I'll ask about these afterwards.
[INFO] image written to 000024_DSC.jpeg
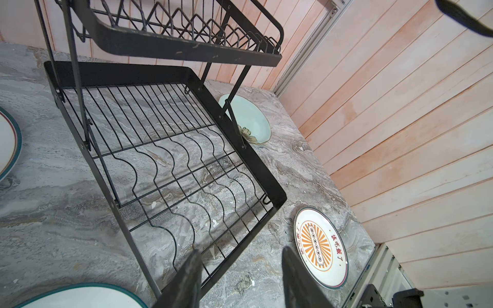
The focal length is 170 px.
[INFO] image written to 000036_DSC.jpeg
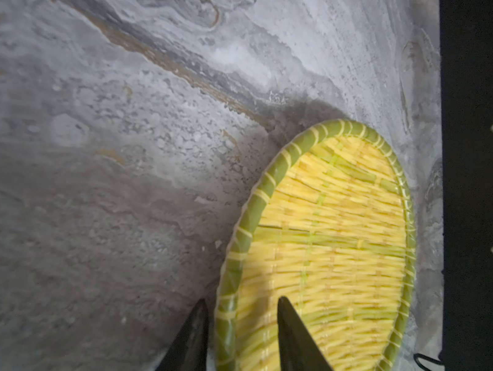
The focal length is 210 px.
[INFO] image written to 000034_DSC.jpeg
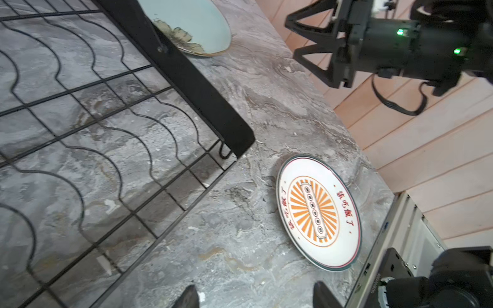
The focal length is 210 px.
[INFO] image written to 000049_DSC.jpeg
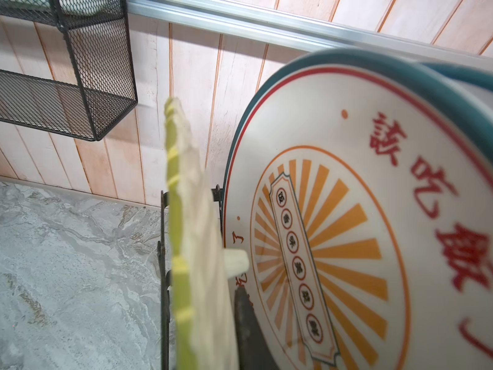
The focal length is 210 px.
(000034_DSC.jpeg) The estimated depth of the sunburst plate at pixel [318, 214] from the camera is 33.6 centimetres.
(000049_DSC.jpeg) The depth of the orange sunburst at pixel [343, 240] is 9.3 centimetres.
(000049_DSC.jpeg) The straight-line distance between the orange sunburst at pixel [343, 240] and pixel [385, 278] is 1.9 centimetres.
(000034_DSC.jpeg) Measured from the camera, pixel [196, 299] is 8.3 centimetres away.
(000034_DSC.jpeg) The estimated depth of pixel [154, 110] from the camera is 28.9 centimetres.
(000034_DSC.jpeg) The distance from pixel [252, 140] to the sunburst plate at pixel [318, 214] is 17.4 centimetres.
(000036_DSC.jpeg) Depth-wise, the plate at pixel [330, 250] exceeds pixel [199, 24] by 3.9 centimetres.
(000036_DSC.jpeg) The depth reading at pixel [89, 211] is 7.2 centimetres.
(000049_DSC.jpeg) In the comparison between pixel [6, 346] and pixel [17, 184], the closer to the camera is pixel [6, 346].
